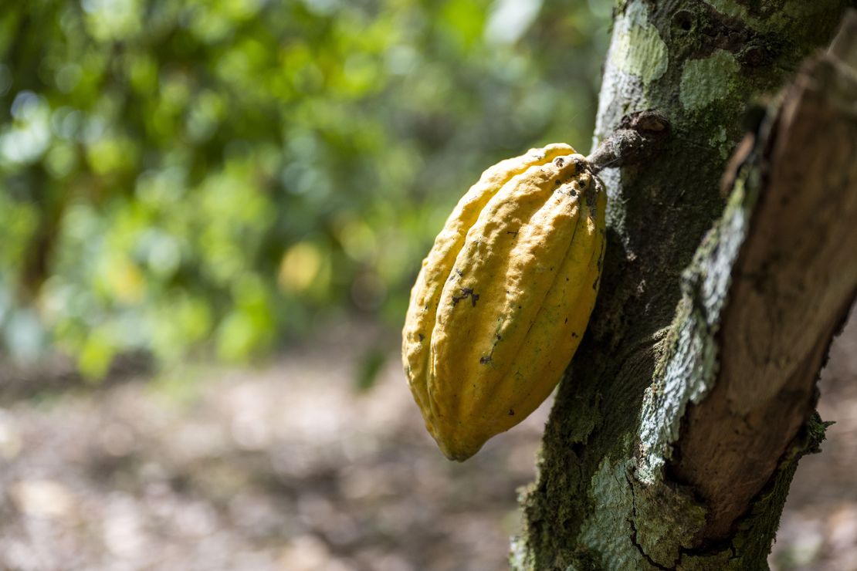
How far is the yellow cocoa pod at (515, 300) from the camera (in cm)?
112.9
